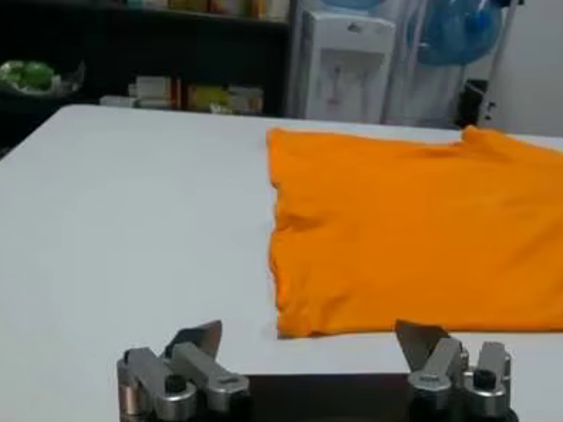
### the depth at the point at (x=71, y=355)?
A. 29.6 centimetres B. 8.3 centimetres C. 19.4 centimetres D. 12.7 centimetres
A

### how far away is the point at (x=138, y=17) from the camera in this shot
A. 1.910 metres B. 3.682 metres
A

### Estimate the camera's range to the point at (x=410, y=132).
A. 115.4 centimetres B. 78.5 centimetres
B

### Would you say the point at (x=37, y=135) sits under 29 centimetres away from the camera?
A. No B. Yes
A

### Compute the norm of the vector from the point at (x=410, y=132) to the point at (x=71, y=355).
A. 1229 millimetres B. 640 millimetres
B

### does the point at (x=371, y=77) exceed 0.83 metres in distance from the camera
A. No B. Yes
B

